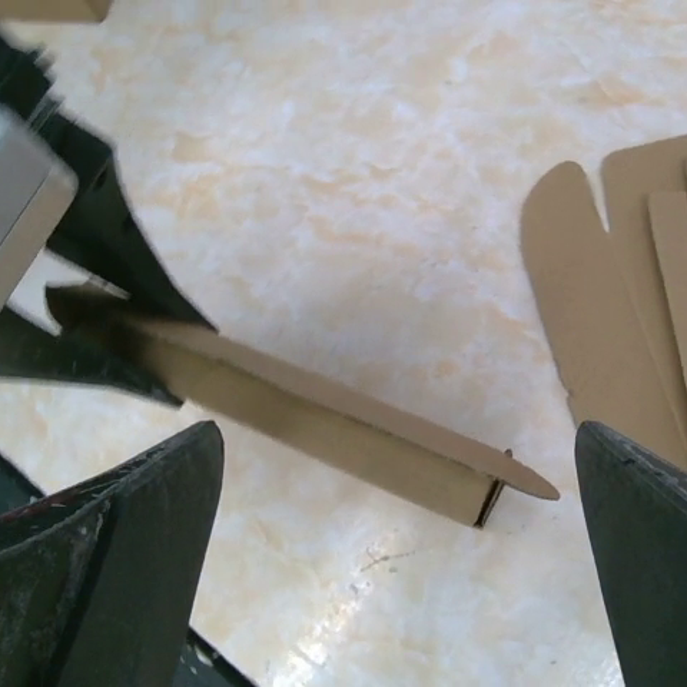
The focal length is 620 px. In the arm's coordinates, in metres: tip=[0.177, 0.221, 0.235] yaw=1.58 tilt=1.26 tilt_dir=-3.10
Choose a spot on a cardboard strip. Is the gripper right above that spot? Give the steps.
Cardboard strip: pixel (371, 440)
Where the gripper would land: (421, 491)
Gap right in the image ≈ -0.019 m
Gap up in the image ≈ 0.017 m
Image right, in the arm's axes = (cos(yaw), sin(yaw)) = (cos(1.58), sin(1.58)) = (-0.009, 1.000)
Image up, in the arm's axes = (-sin(yaw), cos(yaw)) = (-1.000, -0.009)
Move = gap right · image right + gap up · image up = -0.019 · (-0.009, 1.000) + 0.017 · (-1.000, -0.009) = (-0.017, -0.019) m
Goal = tip + move = (0.177, 0.221) + (-0.017, -0.019) = (0.160, 0.202) m
Distance to move = √((-0.017)² + (-0.019)²) = 0.025 m
Lined up (within 0.02 m)? 0.025 ≥ 0.02, so no
